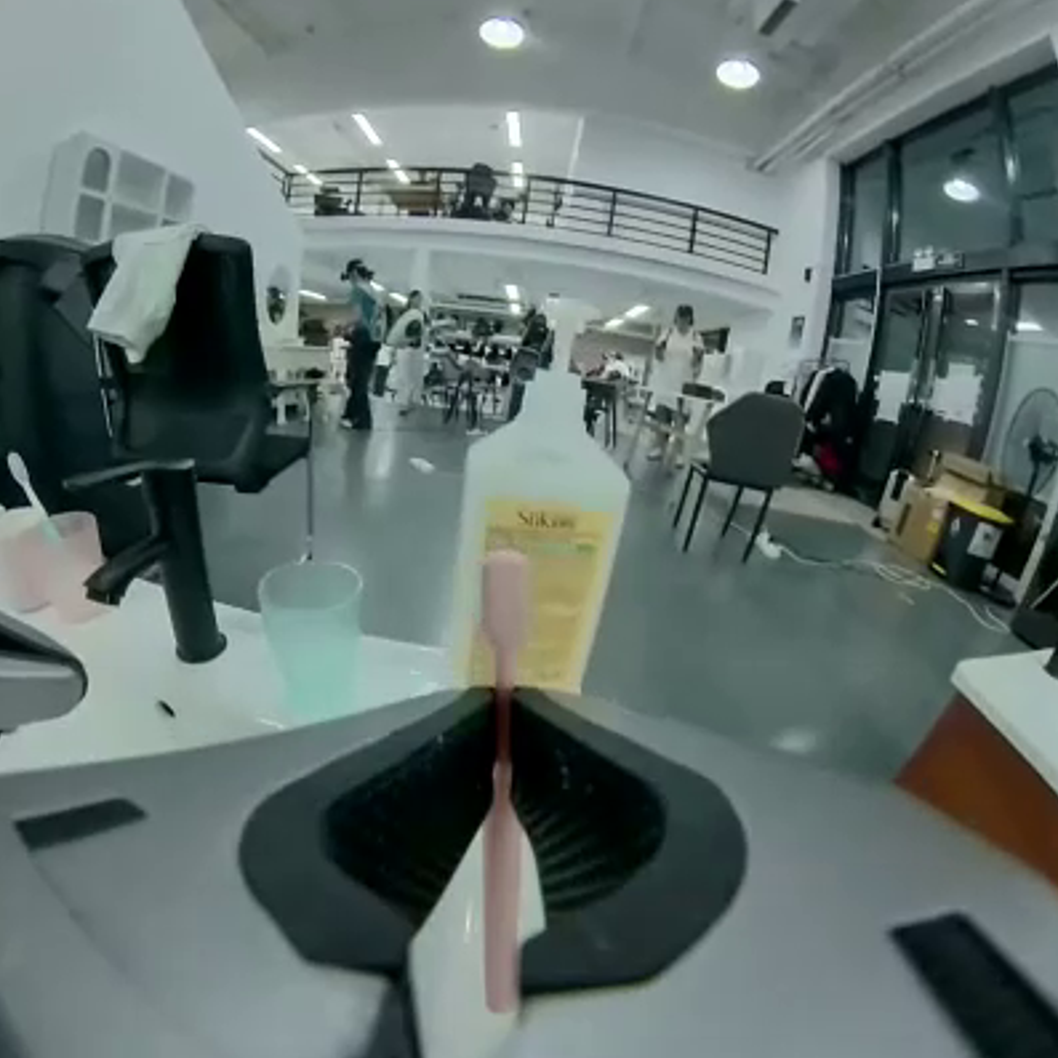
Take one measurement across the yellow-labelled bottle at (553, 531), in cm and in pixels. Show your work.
Physical size ≈ 9.1 cm
Edges: (460, 521), (619, 539)
Size in pixels = sqrt((619 - 460)^2 + (539 - 521)^2) = 160 px
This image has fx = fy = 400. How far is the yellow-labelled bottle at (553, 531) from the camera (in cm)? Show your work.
Distance = focal length * physical size / size in pixels = 400 * 9.1 / 160 = 22.8 cm
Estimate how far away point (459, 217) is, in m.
5.155
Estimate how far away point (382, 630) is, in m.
1.168
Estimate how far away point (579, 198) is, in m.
4.950
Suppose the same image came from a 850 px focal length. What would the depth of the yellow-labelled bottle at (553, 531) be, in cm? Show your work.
Distance = focal length * physical size / size in pixels = 850 * 9.1 / 160 = 48.3 cm
